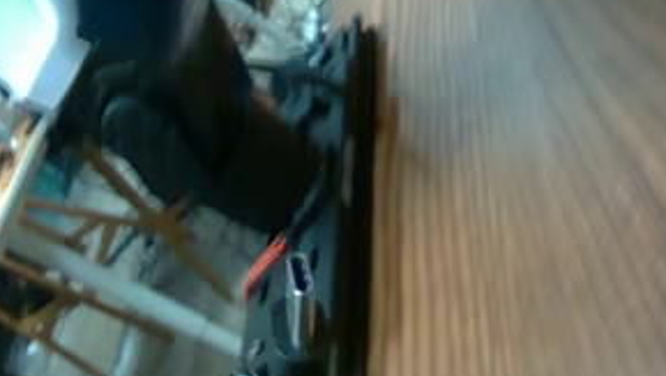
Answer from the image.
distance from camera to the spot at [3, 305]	2.914 meters
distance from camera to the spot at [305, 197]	0.389 meters
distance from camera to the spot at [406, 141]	0.417 meters
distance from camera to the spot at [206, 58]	0.340 meters
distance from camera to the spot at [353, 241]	0.384 meters
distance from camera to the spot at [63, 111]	0.329 meters
